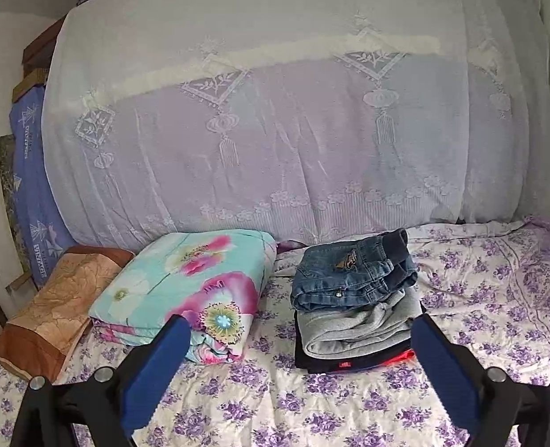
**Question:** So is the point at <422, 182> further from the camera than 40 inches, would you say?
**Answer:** No

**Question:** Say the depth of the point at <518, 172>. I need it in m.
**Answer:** 0.611 meters

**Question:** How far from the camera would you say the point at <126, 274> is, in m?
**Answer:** 0.706 meters

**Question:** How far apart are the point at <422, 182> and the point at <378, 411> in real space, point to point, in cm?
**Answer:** 59.2 centimeters

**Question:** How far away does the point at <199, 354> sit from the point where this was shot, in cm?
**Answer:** 50.6 centimeters

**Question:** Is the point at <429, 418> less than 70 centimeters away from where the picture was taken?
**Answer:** Yes

